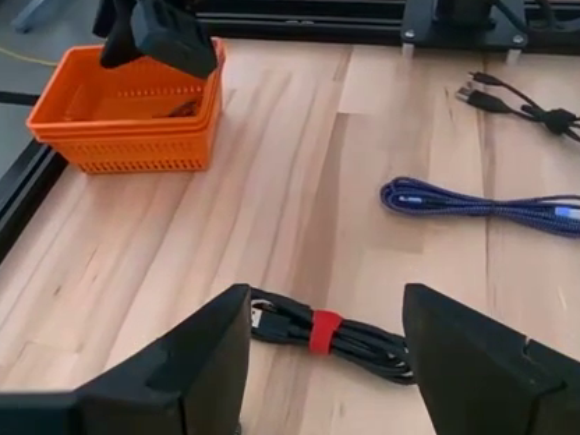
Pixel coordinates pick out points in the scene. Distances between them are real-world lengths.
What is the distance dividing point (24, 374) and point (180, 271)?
0.131m

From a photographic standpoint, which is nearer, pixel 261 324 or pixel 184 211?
pixel 261 324

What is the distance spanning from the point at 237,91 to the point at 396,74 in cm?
17.0

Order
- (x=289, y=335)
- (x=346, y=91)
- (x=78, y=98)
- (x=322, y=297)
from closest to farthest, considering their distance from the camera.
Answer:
(x=289, y=335)
(x=322, y=297)
(x=78, y=98)
(x=346, y=91)

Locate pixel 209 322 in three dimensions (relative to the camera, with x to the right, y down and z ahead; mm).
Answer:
(-15, 19, 83)

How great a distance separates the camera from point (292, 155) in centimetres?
42.4

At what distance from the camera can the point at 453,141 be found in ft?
1.361

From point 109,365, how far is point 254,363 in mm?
104

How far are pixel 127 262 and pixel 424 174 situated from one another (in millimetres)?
262

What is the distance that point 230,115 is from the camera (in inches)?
18.40

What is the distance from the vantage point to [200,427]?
0.217 ft

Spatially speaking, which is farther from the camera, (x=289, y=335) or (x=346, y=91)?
(x=346, y=91)

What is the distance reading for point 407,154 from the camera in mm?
411

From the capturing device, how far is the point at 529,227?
35.2cm

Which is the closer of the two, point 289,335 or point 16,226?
point 289,335

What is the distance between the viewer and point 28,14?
2336 mm

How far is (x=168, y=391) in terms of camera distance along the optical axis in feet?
0.195

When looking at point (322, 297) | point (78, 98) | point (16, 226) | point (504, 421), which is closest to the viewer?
point (504, 421)

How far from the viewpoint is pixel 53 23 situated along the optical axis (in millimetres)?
2365

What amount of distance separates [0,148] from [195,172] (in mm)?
1748

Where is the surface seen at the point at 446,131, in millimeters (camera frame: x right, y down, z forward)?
(146, -80, 423)

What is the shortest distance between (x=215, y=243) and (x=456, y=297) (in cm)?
19.1

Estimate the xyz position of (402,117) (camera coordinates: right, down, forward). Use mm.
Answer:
(109, -97, 441)
